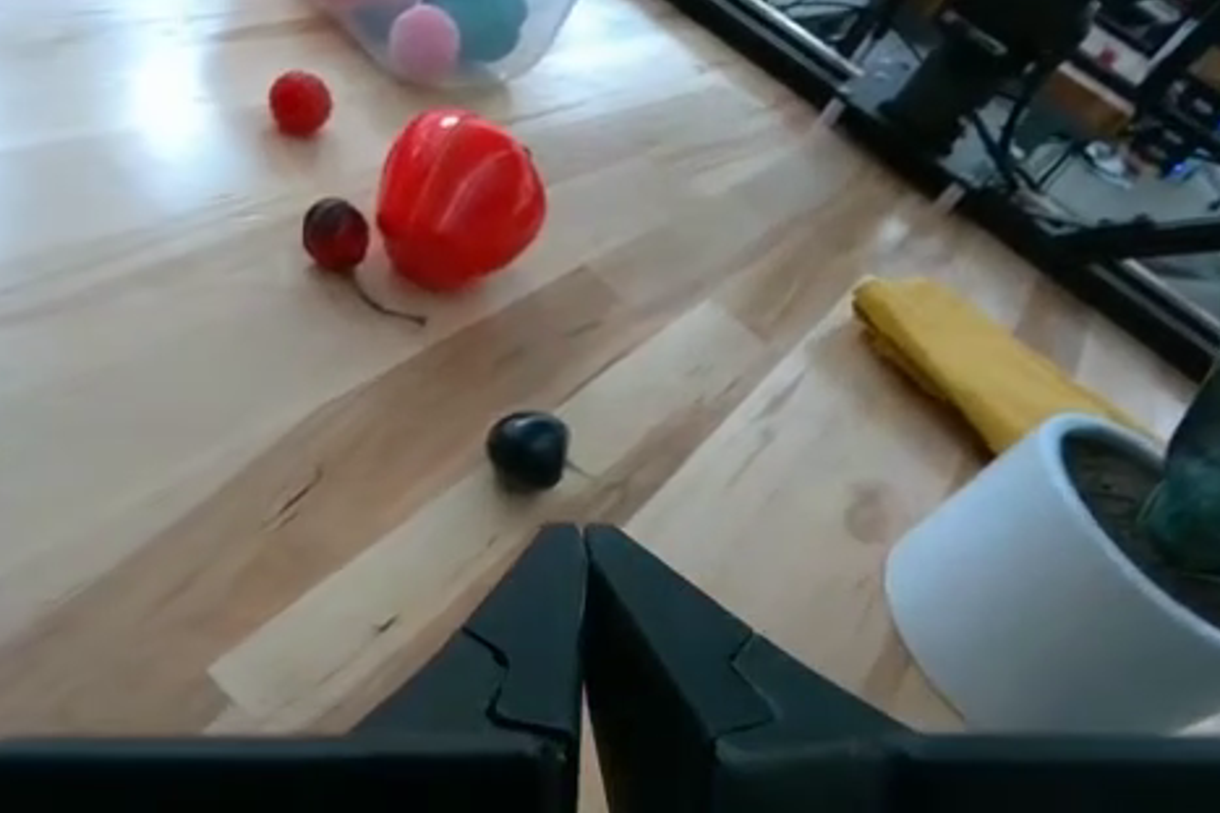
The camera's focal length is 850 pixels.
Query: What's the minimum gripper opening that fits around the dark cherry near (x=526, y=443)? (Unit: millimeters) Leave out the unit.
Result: 23
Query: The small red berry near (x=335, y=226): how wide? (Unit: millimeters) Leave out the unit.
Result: 21
